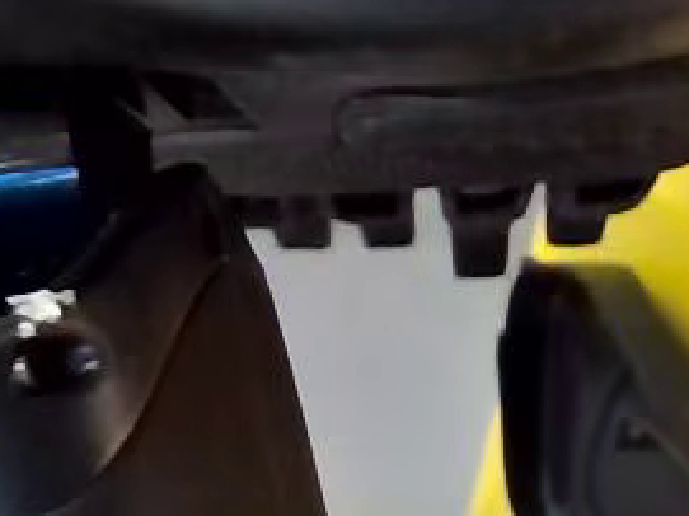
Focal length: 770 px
### Depth of pixel (339, 123) from the viewer?
a. 13.9 centimetres
b. 7.0 centimetres
b

### What distance is pixel (494, 171) from the camera at?
a. 30.1 centimetres
b. 15.3 centimetres
c. 7.8 centimetres
c

### How far into the scene is pixel (311, 92), counting from the camera?
a. 3.4 centimetres
b. 6.4 centimetres
b

### Estimate the distance that separates pixel (202, 441) and pixel (311, 92).
a. 3.0 centimetres
b. 2.0 centimetres
c. 4.5 centimetres
a

### Looking at this photo, what's the depth of pixel (158, 90)?
a. 10.2 centimetres
b. 6.6 centimetres
c. 4.3 centimetres
d. 2.8 centimetres
b

